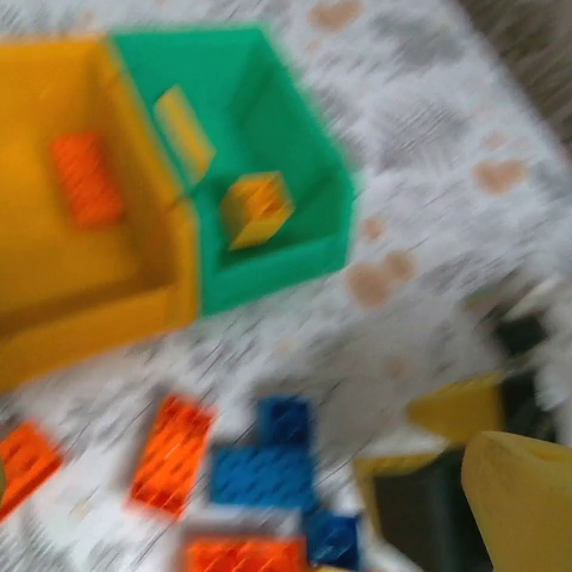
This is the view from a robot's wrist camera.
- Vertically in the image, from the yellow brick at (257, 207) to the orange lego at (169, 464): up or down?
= down
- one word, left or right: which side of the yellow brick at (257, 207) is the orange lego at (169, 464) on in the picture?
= left
